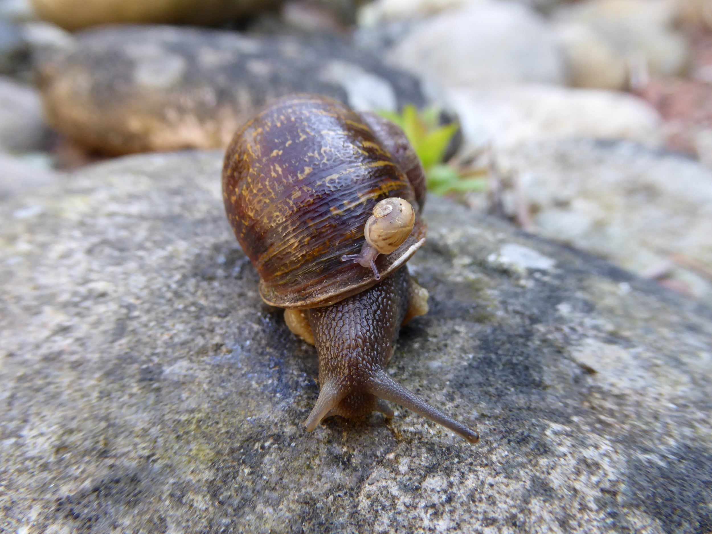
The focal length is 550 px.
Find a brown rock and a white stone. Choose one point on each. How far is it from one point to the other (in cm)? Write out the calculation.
Brown rock: pixel (200, 85), depth: about 15.4 cm
White stone: pixel (550, 116), depth: about 18.4 cm
Offset across the image: about 10.8 cm
Depth offset = 18.4 - 15.4 = 3.0 cm
Total distance = sqrt(offset across the image^2 + depth offset^2) = sqrt(10.8^2 + 3.0^2) = 11.2 cm
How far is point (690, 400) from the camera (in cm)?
7.6
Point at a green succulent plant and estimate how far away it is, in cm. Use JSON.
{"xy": [433, 149], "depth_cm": 12.9}
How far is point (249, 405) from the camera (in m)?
0.07
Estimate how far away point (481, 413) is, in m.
0.07
